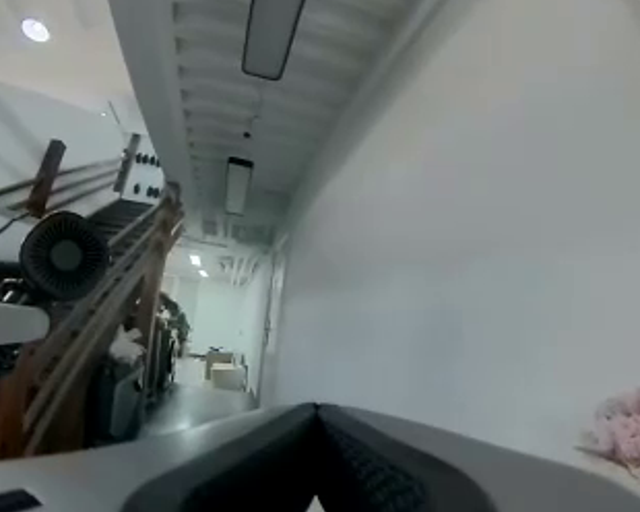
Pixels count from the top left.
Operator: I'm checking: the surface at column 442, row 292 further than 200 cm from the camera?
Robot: No.
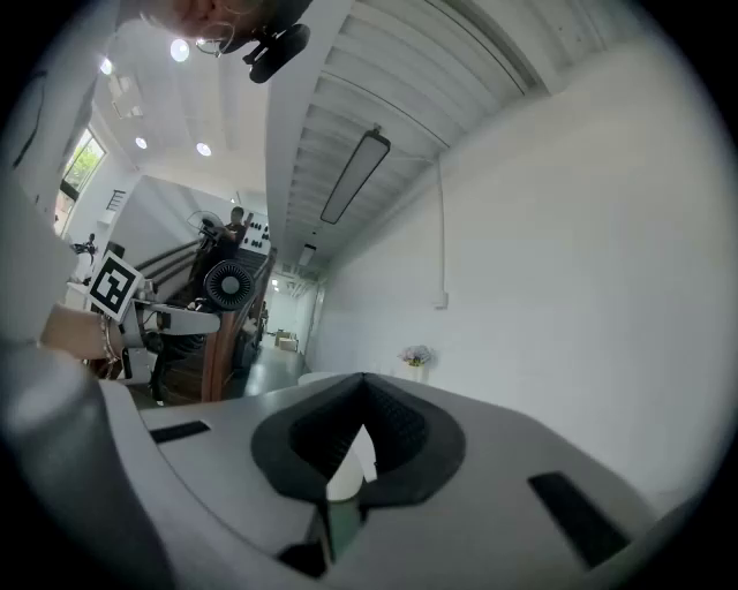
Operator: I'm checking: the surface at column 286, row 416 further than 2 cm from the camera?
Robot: Yes.
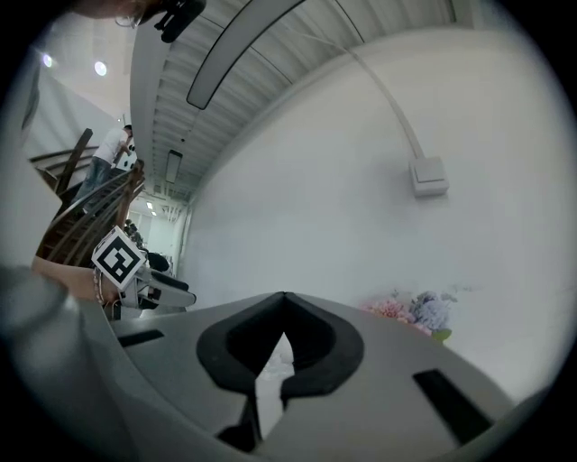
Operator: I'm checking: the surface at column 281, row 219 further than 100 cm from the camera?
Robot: No.
